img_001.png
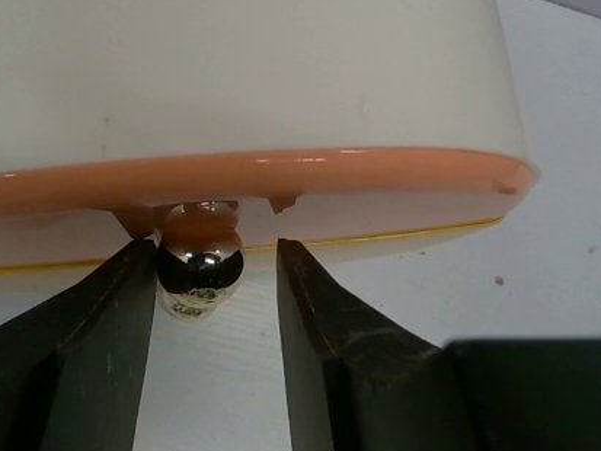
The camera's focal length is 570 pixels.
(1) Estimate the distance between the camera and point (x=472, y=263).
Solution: 39.5 cm
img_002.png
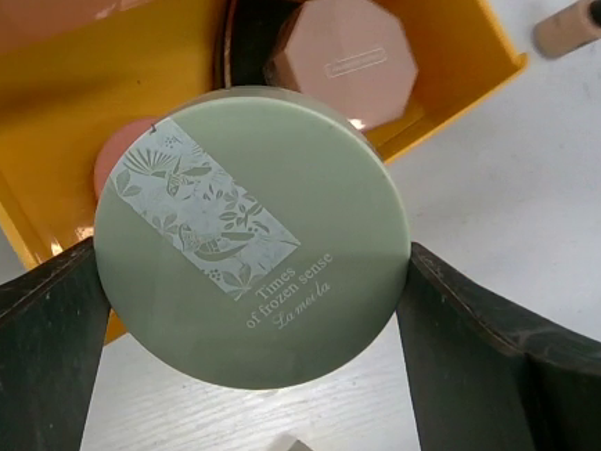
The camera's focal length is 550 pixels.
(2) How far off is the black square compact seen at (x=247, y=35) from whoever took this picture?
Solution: 25.2 cm
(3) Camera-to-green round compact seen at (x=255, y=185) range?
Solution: 11.6 cm
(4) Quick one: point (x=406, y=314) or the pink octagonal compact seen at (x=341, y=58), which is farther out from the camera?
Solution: the pink octagonal compact seen at (x=341, y=58)
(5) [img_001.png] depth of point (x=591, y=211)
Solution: 42.3 cm
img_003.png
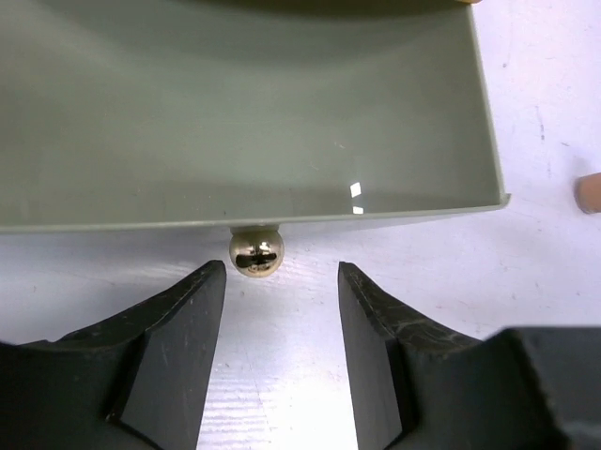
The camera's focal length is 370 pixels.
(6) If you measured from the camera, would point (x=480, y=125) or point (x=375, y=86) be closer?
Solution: point (x=480, y=125)
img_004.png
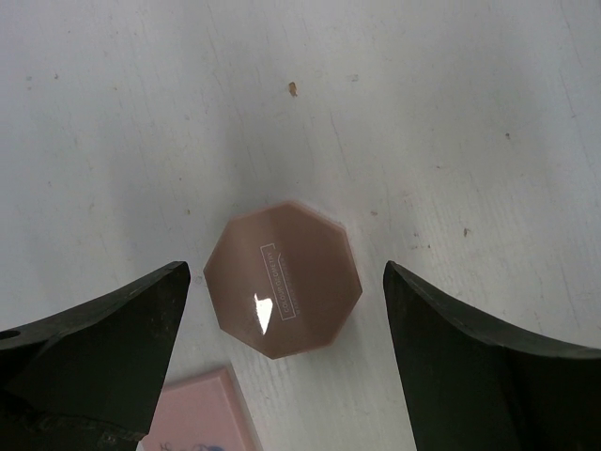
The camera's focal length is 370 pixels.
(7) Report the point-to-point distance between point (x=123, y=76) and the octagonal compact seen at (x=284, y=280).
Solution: 13.3 cm
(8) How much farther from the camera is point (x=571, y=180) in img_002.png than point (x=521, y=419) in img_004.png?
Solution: 41.6 cm
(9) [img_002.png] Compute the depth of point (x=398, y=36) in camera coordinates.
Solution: 25.0 cm
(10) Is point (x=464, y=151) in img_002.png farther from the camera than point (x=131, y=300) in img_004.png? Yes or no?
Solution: yes
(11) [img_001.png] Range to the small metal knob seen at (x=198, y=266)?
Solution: 14.1 cm
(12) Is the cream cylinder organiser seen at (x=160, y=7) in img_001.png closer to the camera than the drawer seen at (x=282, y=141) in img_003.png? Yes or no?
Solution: yes
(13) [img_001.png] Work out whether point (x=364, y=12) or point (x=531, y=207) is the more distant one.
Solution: point (x=531, y=207)
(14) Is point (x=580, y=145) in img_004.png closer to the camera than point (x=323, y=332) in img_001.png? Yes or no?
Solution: no
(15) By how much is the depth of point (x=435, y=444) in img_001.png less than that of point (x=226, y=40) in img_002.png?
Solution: 20.7 cm
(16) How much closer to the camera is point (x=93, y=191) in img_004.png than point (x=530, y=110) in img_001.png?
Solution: 23.5 cm
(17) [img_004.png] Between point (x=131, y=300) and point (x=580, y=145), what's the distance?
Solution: 18.9 cm
